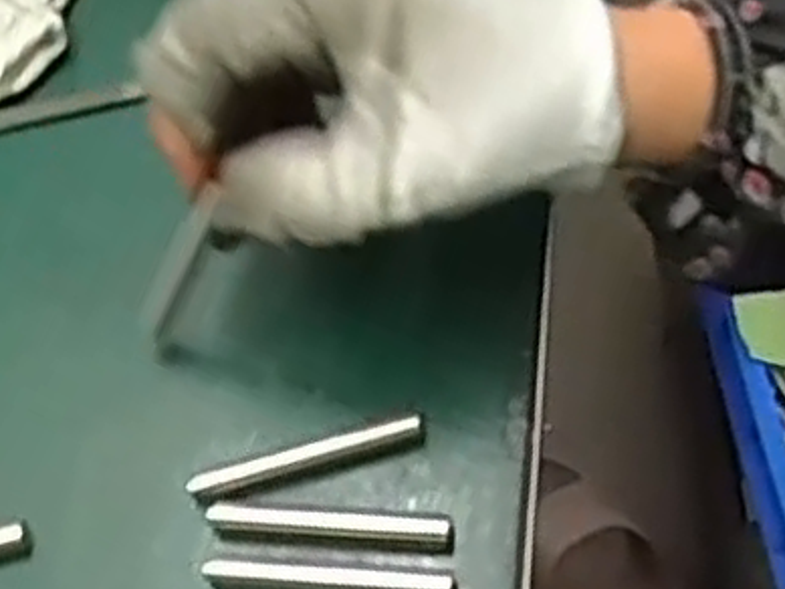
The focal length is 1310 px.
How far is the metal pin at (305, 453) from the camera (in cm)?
32.0
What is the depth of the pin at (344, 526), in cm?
31.1
